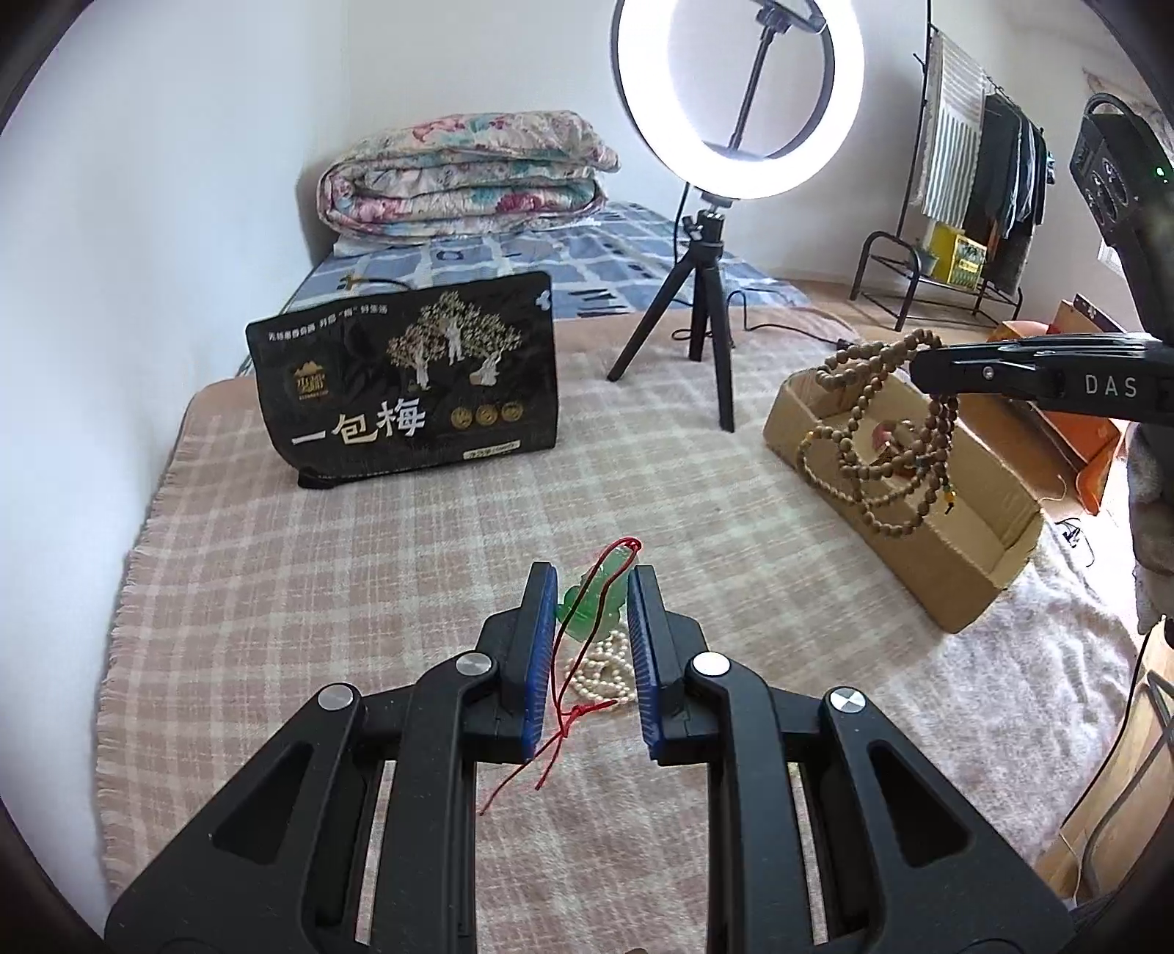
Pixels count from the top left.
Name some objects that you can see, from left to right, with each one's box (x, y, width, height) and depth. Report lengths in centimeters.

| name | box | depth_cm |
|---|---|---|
| black food bag | [247, 272, 311, 216] | 30.1 |
| folded floral quilt | [318, 111, 301, 133] | 89.6 |
| white pearl bracelet | [570, 623, 67, 81] | 24.0 |
| black tripod | [608, 0, 226, 432] | 36.3 |

